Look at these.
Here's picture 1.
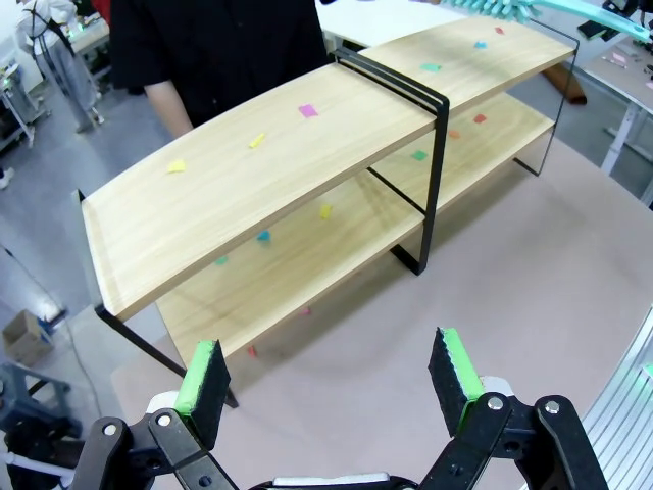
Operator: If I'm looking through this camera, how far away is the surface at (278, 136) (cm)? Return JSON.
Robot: {"estimate_cm": 40.2}
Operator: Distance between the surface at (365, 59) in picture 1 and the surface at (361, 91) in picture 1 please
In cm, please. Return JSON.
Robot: {"estimate_cm": 5.8}
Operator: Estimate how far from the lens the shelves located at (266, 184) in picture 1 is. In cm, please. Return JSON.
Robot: {"estimate_cm": 36.0}
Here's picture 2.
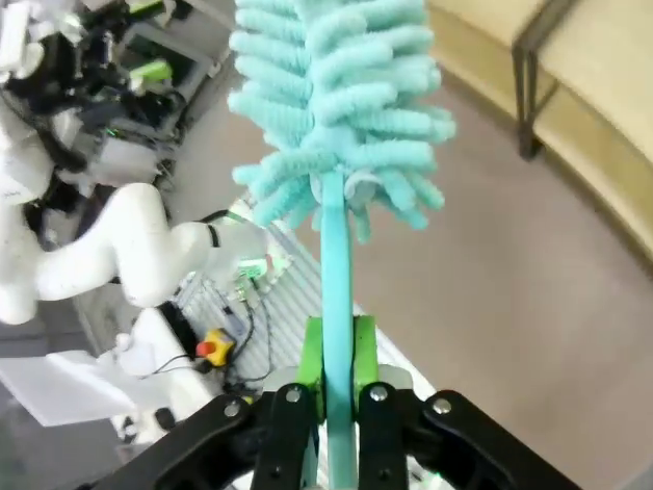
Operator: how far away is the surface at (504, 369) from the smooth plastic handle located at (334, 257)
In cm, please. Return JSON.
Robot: {"estimate_cm": 56.8}
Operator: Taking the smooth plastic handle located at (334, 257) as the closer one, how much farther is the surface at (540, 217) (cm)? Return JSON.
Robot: {"estimate_cm": 41.9}
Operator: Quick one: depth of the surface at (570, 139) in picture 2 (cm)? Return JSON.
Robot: {"estimate_cm": 39.0}
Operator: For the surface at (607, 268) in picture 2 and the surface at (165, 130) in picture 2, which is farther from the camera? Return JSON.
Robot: {"estimate": "surface at (165, 130) in picture 2"}
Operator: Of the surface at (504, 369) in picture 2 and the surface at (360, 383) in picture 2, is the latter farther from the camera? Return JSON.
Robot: {"estimate": false}
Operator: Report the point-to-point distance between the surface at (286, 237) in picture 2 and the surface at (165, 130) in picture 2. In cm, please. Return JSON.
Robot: {"estimate_cm": 171.0}
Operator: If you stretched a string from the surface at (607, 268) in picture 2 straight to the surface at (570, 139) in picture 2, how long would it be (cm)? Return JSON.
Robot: {"estimate_cm": 24.3}
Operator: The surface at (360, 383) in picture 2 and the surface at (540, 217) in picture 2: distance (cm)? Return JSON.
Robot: {"estimate_cm": 55.9}
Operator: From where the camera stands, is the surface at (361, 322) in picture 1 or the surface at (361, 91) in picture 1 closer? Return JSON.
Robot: {"estimate": "surface at (361, 91) in picture 1"}
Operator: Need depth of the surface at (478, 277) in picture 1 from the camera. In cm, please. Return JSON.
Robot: {"estimate_cm": 64.6}
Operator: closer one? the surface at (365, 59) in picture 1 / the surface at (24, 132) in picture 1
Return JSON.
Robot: {"estimate": "surface at (365, 59) in picture 1"}
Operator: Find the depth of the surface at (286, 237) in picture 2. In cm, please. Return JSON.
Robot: {"estimate_cm": 94.9}
